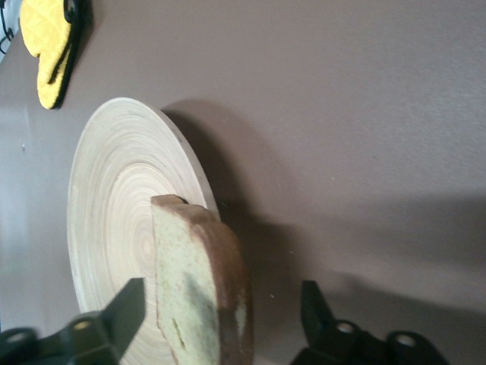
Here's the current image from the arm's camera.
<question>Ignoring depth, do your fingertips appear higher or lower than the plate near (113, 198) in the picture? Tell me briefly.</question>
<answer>In the picture, the fingertips appear lower than the plate near (113, 198).</answer>
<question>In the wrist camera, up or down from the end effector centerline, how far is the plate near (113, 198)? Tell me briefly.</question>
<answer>Estimate: 0.8 inches up.</answer>
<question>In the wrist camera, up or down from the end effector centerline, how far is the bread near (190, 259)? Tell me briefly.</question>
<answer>Estimate: 0.7 inches up.</answer>
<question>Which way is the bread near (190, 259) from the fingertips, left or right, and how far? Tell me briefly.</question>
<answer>I'd say 0.8 inches to the left.</answer>
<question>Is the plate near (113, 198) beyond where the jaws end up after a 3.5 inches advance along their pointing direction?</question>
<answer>Yes.</answer>
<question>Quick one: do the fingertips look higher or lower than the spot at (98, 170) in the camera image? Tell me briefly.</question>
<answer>The fingertips are lower in the camera image.</answer>
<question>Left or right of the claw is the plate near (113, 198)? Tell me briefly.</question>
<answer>That's left.</answer>
